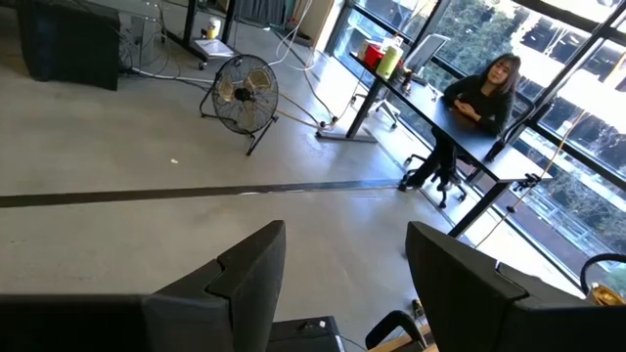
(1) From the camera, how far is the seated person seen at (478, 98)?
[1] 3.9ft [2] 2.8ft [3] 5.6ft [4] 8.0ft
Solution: 4
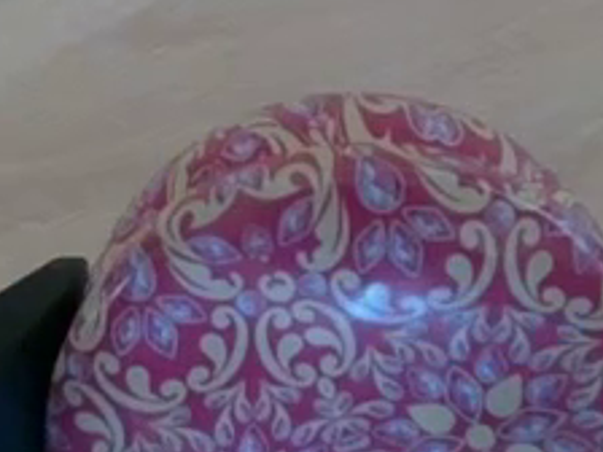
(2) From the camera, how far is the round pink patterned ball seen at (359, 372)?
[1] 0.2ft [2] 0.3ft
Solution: 2
